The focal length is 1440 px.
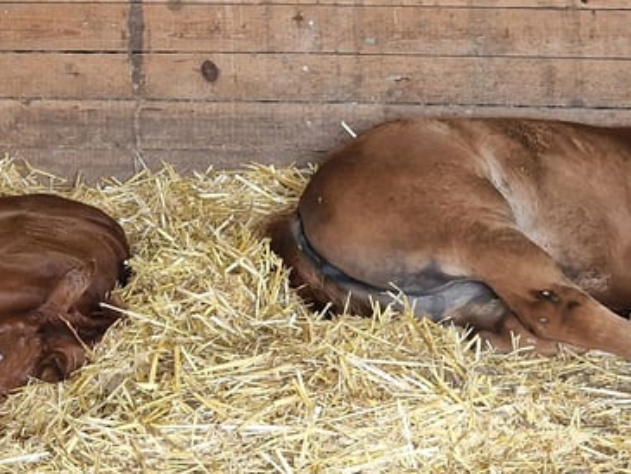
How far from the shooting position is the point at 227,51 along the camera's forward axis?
576cm

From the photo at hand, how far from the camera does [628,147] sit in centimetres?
500

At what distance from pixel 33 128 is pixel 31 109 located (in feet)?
0.26

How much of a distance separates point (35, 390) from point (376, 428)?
99 cm

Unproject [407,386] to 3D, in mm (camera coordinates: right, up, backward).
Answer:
(253, -413, -4003)

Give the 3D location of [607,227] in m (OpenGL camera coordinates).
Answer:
(0.99, 0.03, -4.87)

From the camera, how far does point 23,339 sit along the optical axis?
13.6 feet

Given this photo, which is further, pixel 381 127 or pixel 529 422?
pixel 381 127

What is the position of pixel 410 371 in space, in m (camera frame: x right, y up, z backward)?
(0.27, -0.38, -4.12)

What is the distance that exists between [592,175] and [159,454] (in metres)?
1.96

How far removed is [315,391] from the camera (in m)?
4.00

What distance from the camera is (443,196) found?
4.46 metres

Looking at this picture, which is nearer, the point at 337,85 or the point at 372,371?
the point at 372,371

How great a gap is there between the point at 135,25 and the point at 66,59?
1.04ft

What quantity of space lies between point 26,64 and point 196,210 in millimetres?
1011

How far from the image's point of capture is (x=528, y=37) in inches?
223

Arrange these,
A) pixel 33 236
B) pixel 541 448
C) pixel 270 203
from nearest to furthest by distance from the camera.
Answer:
pixel 541 448, pixel 33 236, pixel 270 203

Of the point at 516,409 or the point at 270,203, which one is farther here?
the point at 270,203

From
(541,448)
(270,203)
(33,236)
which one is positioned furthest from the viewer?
(270,203)

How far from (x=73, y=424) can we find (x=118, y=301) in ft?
2.52

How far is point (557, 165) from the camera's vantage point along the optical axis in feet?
16.1

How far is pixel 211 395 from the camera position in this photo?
13.1 ft

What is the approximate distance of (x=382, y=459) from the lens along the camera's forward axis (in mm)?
3641
